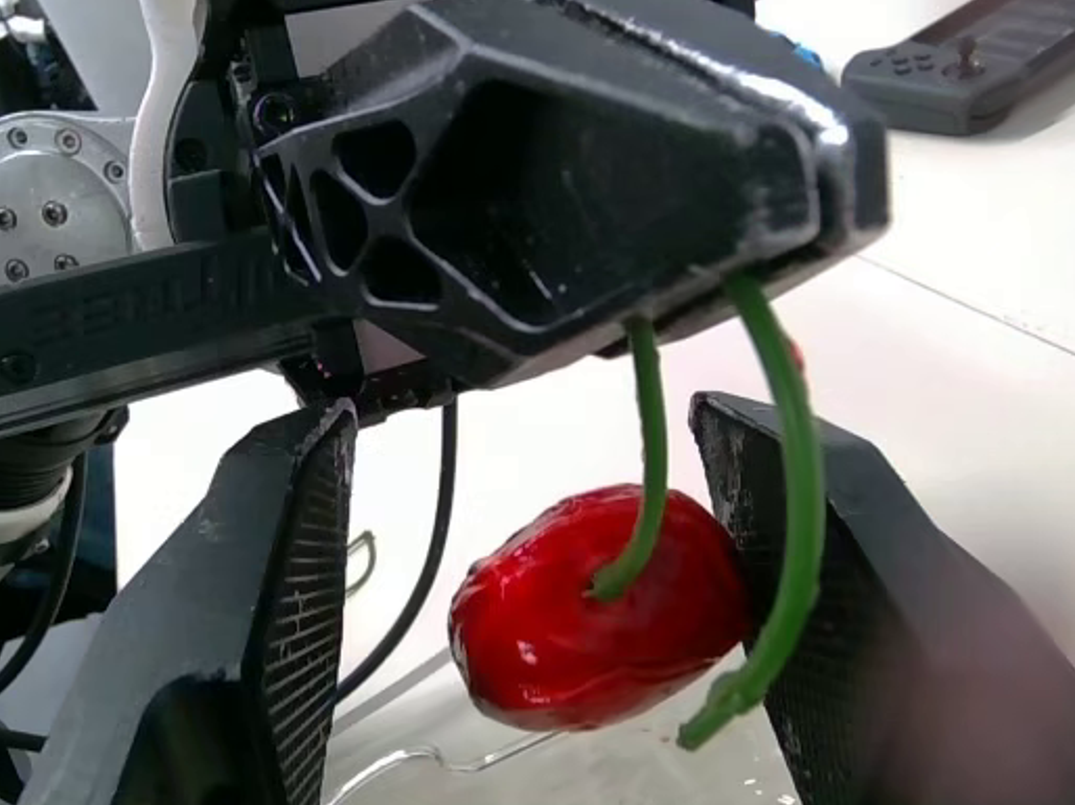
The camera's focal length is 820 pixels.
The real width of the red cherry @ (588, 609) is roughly 2.0 cm.
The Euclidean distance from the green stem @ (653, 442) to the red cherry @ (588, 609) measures 1.7 cm.
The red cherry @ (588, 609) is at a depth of 7.6 cm.
